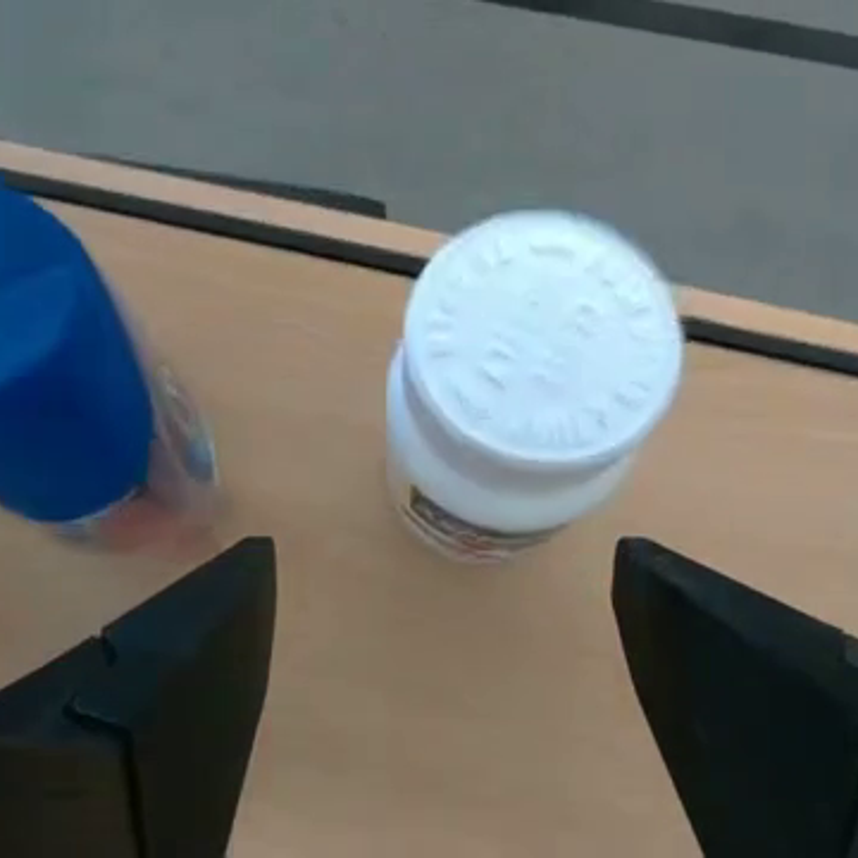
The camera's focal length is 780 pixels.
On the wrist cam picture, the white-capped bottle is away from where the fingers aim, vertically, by 2.0 cm up.
